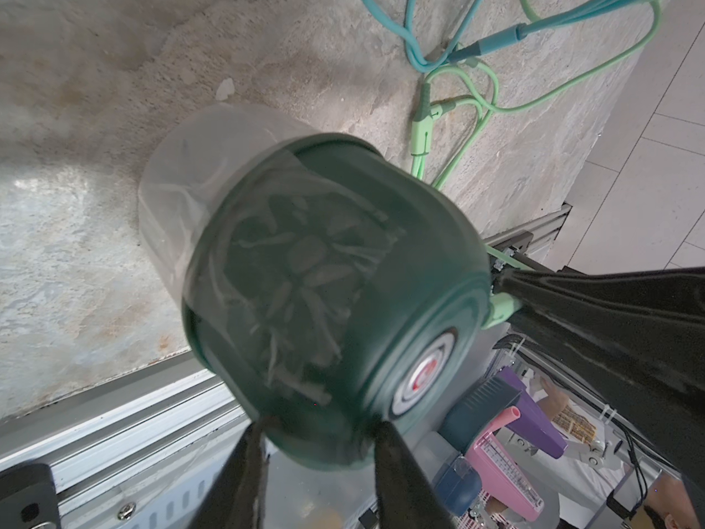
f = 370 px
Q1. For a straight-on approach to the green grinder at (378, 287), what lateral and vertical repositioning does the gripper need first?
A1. 0.01 m right and 0.04 m up.

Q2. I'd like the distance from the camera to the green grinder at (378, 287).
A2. 0.08 m.

